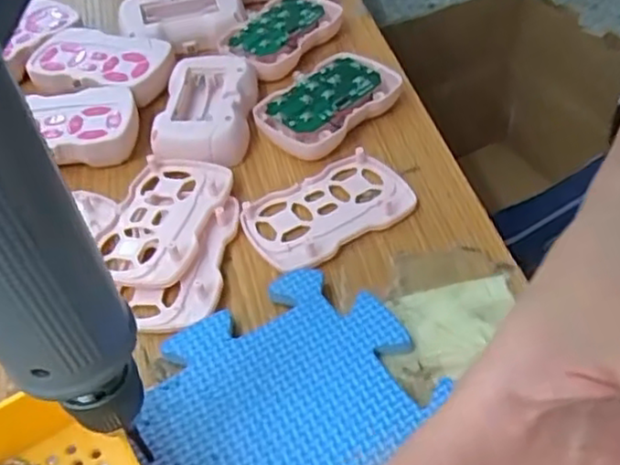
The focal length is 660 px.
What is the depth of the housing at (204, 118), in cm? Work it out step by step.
Opposite edges: (204, 55), (204, 162)
Physical span ≈ 6.4 cm
Span in the image = 162 − 55 = 107 px
Depth = focal length × physical span ÷ span in the image = 660 × 6.4 ÷ 107 = 39.5 cm
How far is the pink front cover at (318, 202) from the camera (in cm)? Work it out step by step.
Opposite edges: (255, 248), (402, 177)
Physical span ≈ 8.6 cm
Span in the image = √((402 − 255)² + (248 − 177)²) = 163 px
Depth = focal length × physical span ÷ span in the image = 660 × 8.6 ÷ 163 = 34.8 cm
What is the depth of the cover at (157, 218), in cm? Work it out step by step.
Opposite edges: (200, 162), (122, 288)
Physical span ≈ 7.7 cm
Span in the image = √((200 − 122)² + (288 − 162)²) = 148 px
Depth = focal length × physical span ÷ span in the image = 660 × 7.7 ÷ 148 = 34.3 cm
